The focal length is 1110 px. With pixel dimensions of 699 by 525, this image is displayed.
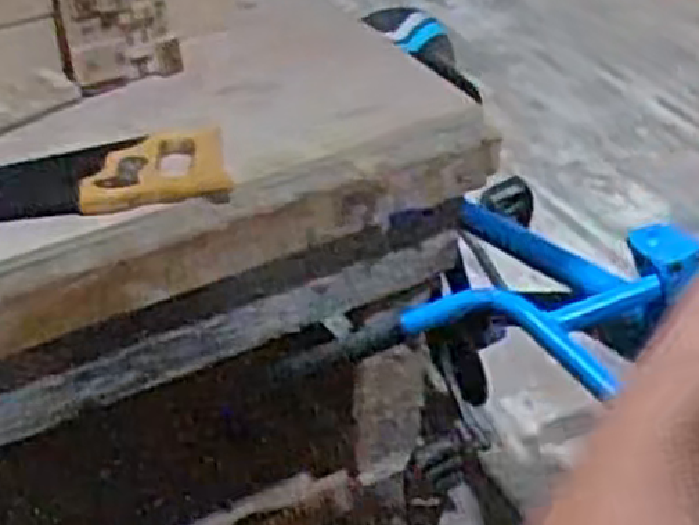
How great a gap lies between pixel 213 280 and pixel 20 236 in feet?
0.59

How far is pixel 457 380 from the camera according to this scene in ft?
4.70

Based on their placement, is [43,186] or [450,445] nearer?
[43,186]

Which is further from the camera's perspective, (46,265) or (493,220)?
(493,220)

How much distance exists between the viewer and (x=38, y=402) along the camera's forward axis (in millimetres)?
1021

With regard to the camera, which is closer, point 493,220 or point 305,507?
point 493,220

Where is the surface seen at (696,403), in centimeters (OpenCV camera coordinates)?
(6.5, 2.7, 21.1)

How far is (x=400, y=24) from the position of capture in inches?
52.66

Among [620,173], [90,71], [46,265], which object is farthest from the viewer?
[620,173]

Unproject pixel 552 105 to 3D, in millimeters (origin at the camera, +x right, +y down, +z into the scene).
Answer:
(502, -386, 2776)

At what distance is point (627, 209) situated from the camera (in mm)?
2429

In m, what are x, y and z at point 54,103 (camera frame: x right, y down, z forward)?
(-0.295, -0.159, 1.101)

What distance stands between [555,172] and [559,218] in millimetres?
118

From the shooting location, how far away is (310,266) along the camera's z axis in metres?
1.09

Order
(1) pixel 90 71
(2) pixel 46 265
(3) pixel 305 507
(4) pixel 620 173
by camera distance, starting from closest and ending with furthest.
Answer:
(2) pixel 46 265 < (1) pixel 90 71 < (3) pixel 305 507 < (4) pixel 620 173

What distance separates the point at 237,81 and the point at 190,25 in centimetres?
8.3

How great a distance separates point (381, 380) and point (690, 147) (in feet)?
4.95

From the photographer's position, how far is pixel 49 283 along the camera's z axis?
0.92 meters

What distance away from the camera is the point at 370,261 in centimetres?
113.1

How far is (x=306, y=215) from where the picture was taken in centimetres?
103.0

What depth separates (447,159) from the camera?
43.36 inches

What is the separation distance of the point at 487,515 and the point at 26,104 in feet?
3.22

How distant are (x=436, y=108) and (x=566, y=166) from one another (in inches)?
51.17
